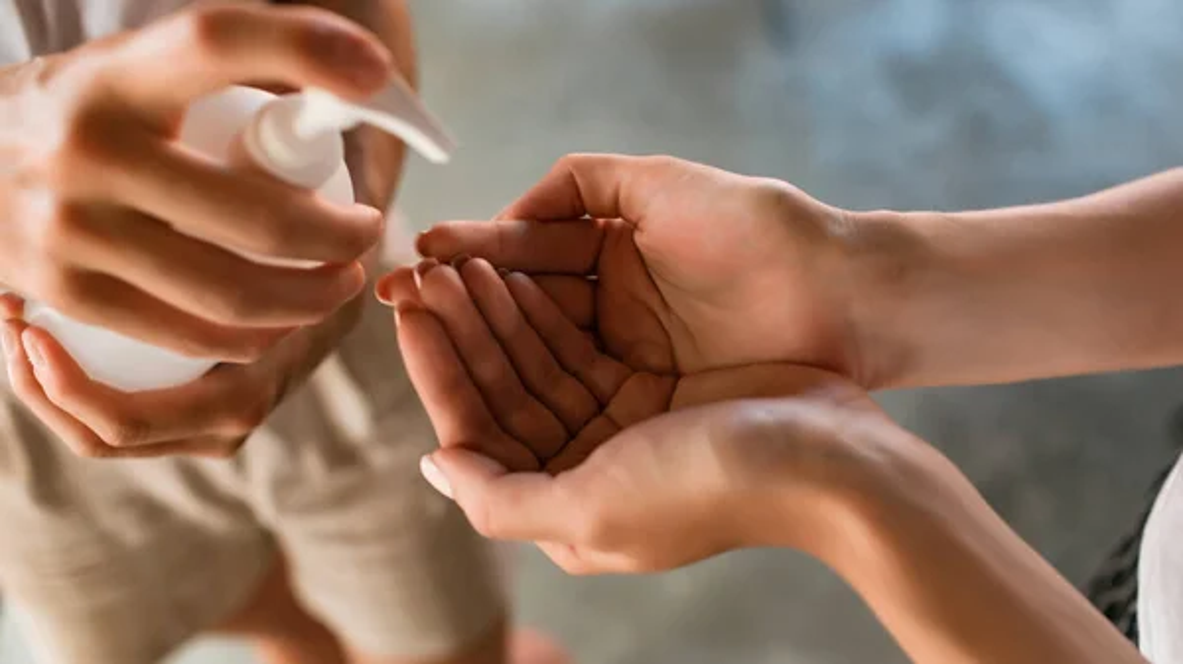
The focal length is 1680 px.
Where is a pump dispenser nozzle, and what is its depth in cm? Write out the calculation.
Position in the image: (322, 125)
Edges: (245, 142), (434, 119)
Span in the image = sqrt((434 - 245)**2 + (142 - 119)**2) = 190 px
True span ~ 6.2 cm
Depth = focal length * true span / span in the image = 1680 * 6.2 / 190 = 54.8 cm
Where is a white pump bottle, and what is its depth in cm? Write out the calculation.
Position in the image: (277, 152)
Edges: (79, 365), (399, 81)
Span in the image = sqrt((399 - 79)**2 + (365 - 81)**2) = 428 px
True span ~ 14.1 cm
Depth = focal length * true span / span in the image = 1680 * 14.1 / 428 = 55.3 cm
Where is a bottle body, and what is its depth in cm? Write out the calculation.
Position in the image: (129, 351)
Edges: (97, 379), (267, 95)
Span in the image = sqrt((267 - 97)**2 + (379 - 95)**2) = 331 px
True span ~ 12.1 cm
Depth = focal length * true span / span in the image = 1680 * 12.1 / 331 = 61.4 cm
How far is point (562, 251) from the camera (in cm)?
77.9
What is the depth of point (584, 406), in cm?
75.9
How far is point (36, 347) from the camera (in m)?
0.61
